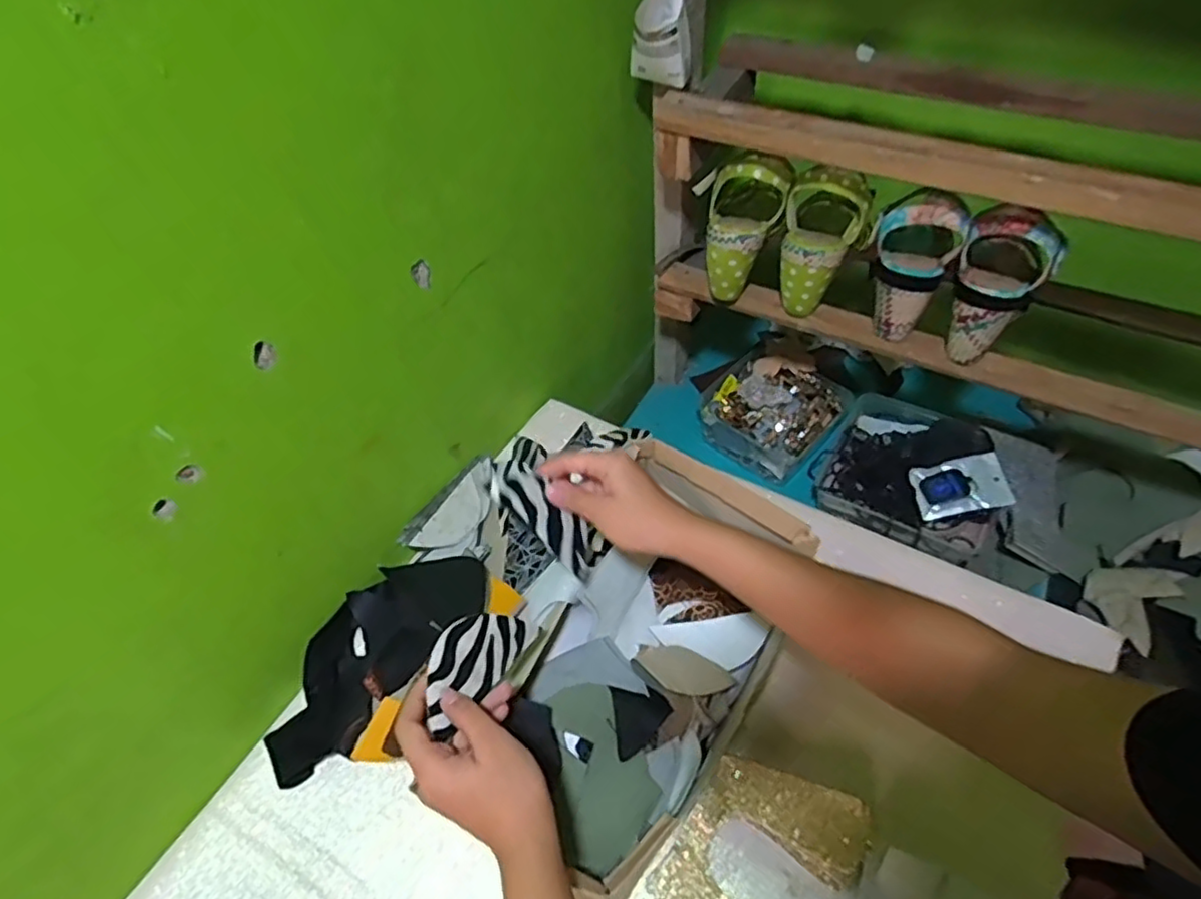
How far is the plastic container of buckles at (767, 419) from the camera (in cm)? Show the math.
Edges: (720, 371), (827, 437)
True span: about 17.3 cm
Span in the image = sqrt((827 - 720)^2 + (437 - 371)^2) = 126 px
Focal length: about 670 px
Depth = focal length * true span / span in the image = 670 * 17.3 / 126 = 92.0 cm
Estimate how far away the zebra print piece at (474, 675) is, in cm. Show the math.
Edges: (526, 621), (426, 730)
True span: about 10.4 cm
Span in the image = sqrt((526 - 426)^2 + (730 - 621)^2) = 148 px
Depth = focal length * true span / span in the image = 670 * 10.4 / 148 = 47.1 cm
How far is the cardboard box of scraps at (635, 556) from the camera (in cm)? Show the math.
Edges: (569, 449), (641, 873)
True span: about 36.1 cm
Span in the image = sqrt((641 - 569)^2 + (873 - 449)^2) = 430 px
Depth = focal length * true span / span in the image = 670 * 36.1 / 430 = 56.2 cm
